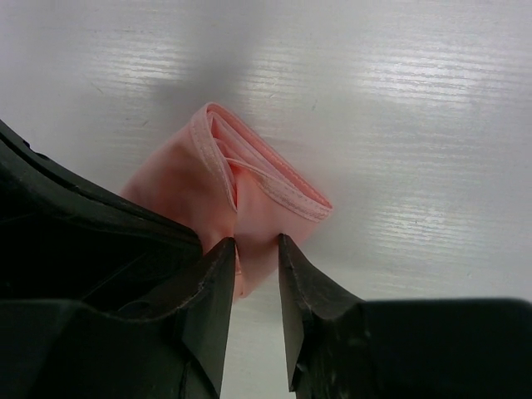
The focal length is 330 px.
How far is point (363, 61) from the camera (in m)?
0.145
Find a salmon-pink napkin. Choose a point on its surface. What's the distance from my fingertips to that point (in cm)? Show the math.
Where the fingertips would meet: at (256, 244), depth ≈ 14.9 cm
Salmon-pink napkin: at (217, 180), depth ≈ 14.9 cm
Ahead = object depth - fingertip depth = 14.9 - 14.9 = 0.0 cm
Right of the fingertips ≈ -1.8 cm
Down from the fingertips ≈ -2.9 cm
Distance = √(ahead² + right² + down²) = √(0.0² + (-1.8)² + (-2.9)²) = 3.4 cm
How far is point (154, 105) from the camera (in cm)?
16.7
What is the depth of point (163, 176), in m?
0.153
